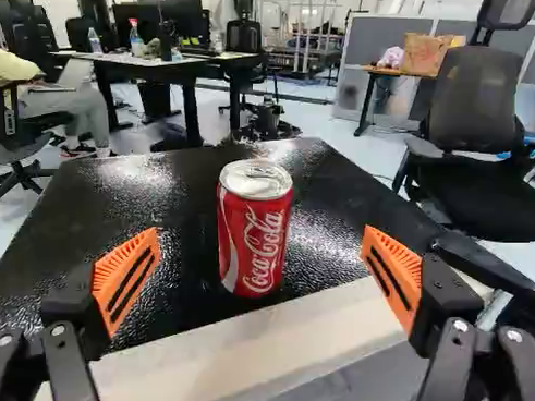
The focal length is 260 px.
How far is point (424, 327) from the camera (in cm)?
11.5
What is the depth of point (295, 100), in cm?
435.3
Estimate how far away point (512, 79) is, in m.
1.136
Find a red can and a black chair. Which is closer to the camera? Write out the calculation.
Red can: at (256, 216), depth: about 18.0 cm
Black chair: at (474, 106), depth: about 116.0 cm
Depths: 18.0 < 116.0
Closer: red can
